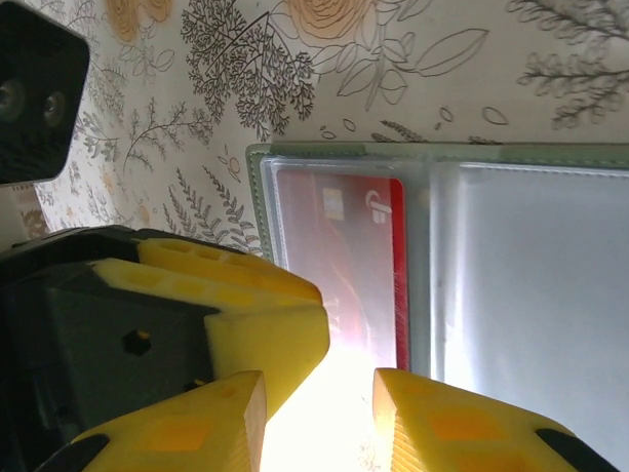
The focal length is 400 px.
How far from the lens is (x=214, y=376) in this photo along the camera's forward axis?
0.092 meters

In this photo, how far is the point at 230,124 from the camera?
179mm

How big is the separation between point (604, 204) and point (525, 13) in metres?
0.046

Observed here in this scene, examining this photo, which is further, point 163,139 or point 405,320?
point 163,139

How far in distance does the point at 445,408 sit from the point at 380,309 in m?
0.069

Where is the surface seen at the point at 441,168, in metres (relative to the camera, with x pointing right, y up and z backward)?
(0.035, 0.019, -0.111)

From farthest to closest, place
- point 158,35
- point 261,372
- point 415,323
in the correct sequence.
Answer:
point 158,35
point 415,323
point 261,372

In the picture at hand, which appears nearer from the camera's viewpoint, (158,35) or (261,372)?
(261,372)

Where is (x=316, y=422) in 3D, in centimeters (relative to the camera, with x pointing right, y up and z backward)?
(0.1, -9.8, -21.0)

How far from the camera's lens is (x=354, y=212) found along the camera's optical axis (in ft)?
0.437

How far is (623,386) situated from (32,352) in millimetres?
139

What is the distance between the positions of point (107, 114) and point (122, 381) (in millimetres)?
235

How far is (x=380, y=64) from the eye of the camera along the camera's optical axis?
0.119m

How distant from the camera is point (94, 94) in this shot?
27.5cm

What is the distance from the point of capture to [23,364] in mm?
93

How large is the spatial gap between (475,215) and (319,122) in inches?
2.57

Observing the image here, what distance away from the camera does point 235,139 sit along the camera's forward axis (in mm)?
180

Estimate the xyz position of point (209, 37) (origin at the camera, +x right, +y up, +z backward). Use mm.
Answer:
(-45, 85, -170)

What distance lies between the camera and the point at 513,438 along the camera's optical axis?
6.0 centimetres

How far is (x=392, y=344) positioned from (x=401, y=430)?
0.075 meters

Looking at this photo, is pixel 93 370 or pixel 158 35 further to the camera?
pixel 158 35

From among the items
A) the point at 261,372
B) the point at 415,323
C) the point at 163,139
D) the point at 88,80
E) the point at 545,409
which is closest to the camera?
the point at 261,372

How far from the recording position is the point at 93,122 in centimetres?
29.3
